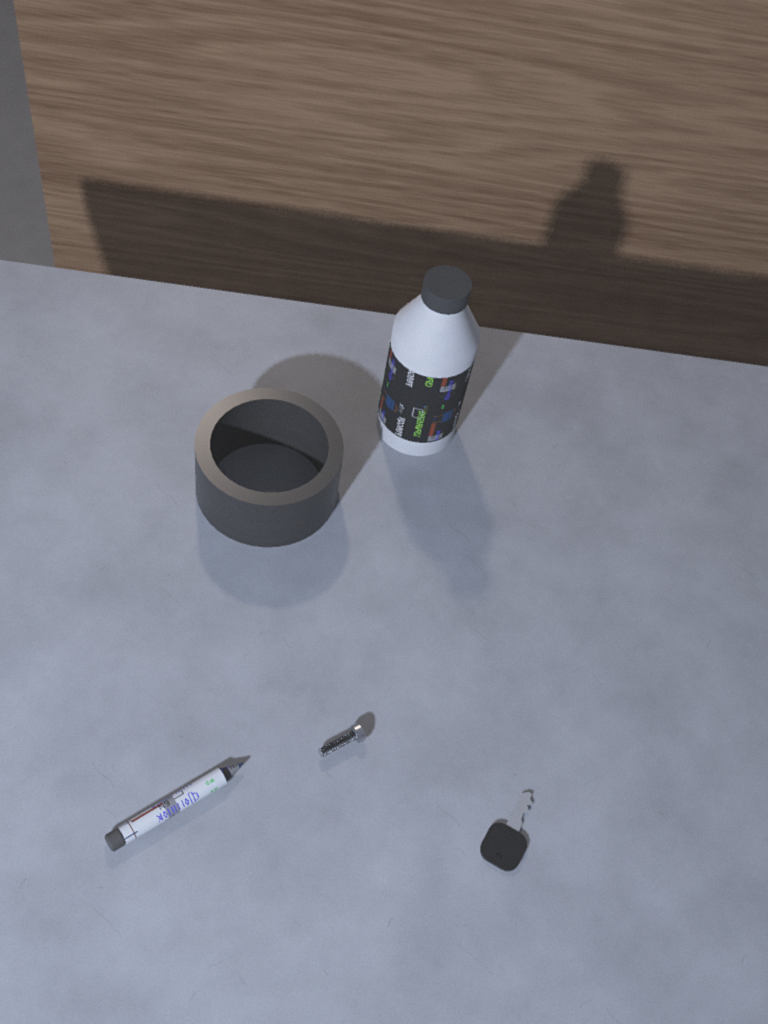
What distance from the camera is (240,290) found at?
1.295m

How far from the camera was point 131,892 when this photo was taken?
0.598m

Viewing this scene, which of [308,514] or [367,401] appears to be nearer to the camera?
[308,514]

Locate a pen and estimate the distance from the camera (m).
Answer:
(169, 807), 0.616 m

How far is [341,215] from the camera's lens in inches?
47.05

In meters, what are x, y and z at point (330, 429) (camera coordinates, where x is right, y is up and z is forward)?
(-0.035, 0.054, 0.731)

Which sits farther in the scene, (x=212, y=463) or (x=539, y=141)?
(x=539, y=141)

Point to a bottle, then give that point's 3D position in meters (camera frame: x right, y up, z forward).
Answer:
(429, 365), at (0.029, 0.093, 0.712)

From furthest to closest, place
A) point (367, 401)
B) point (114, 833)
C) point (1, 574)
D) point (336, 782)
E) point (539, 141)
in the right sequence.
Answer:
point (539, 141) → point (367, 401) → point (1, 574) → point (336, 782) → point (114, 833)

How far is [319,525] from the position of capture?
0.739 meters

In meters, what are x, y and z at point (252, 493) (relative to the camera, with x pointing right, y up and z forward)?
(-0.082, 0.011, 0.695)

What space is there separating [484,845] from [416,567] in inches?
7.37

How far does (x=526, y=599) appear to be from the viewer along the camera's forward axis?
2.404 feet

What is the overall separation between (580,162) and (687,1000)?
0.802 m

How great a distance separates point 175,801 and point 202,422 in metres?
0.241

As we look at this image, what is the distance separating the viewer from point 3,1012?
557 mm

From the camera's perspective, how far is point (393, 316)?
86.4 centimetres

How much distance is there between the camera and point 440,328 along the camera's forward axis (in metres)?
0.700

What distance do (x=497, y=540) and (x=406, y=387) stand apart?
12.0 centimetres
